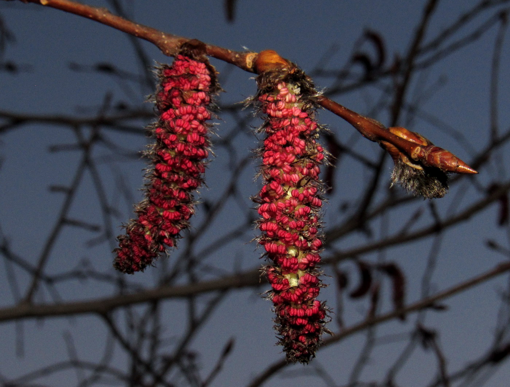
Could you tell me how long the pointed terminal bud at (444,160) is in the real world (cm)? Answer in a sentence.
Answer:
I'd say 1.0 cm.
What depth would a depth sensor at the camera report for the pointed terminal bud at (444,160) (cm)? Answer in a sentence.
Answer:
I'd estimate 13.5 cm.
